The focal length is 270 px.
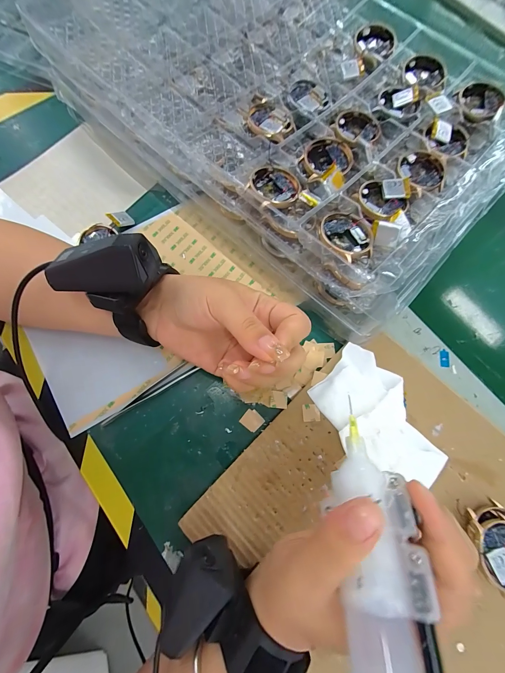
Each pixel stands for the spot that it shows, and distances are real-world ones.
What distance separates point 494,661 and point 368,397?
0.21m

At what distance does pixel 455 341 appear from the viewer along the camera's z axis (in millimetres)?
287

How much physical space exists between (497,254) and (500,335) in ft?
0.32

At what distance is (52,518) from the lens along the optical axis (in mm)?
287

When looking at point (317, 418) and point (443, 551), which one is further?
point (317, 418)

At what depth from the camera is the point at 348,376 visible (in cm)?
24.8

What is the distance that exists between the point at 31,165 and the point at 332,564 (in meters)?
0.46

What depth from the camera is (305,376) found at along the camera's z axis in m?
0.26

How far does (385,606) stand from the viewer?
10.9 centimetres

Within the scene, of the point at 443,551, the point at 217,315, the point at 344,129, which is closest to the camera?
the point at 443,551

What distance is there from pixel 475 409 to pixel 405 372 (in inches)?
2.77

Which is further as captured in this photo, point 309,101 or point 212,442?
point 309,101

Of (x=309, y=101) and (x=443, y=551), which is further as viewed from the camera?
(x=309, y=101)

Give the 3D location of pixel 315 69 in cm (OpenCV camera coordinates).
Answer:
(7.0, -30.1, 32.6)

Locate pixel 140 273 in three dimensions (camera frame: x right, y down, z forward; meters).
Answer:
(-0.069, -0.037, 0.165)

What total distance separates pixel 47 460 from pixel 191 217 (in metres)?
0.32

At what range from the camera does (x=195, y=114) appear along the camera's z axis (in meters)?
0.27

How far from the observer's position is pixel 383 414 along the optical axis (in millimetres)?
236

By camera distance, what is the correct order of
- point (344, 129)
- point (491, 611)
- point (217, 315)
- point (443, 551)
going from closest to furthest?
point (443, 551)
point (217, 315)
point (491, 611)
point (344, 129)

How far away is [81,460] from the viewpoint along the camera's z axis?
0.23 meters

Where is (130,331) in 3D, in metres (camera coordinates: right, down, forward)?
(-0.097, -0.003, 0.213)

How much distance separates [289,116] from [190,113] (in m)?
0.10

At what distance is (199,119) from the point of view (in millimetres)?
273
